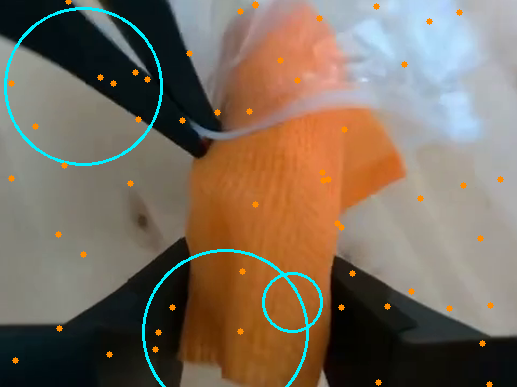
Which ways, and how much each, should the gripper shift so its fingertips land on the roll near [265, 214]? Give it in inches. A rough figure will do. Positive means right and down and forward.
(0, -1, -1)
